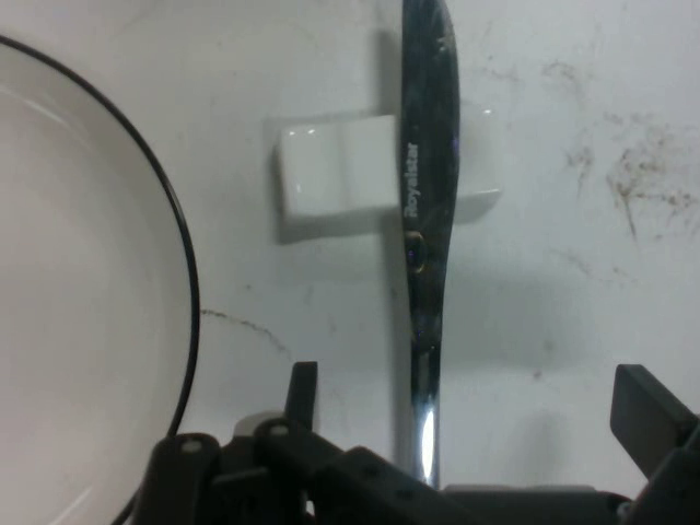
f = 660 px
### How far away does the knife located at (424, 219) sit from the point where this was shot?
roughly 20.9 centimeters

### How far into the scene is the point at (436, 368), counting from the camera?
roughly 21.5 centimeters

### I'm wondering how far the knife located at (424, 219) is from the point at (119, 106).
roughly 11.1 centimeters

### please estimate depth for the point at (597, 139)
roughly 23.0 centimeters

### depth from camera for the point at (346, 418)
roughly 22.0 centimeters

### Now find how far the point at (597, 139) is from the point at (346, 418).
roughly 12.8 centimeters

